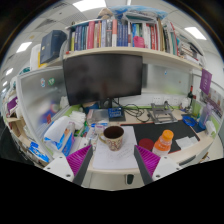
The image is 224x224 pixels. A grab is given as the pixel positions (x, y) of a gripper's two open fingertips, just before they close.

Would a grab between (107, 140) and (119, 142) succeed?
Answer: No

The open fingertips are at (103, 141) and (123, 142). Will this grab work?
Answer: Yes

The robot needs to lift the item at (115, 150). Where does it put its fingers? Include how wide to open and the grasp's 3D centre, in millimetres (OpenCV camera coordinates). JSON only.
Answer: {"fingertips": [[104, 143], [125, 140]], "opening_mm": 90, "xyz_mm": [10, 133, 363]}

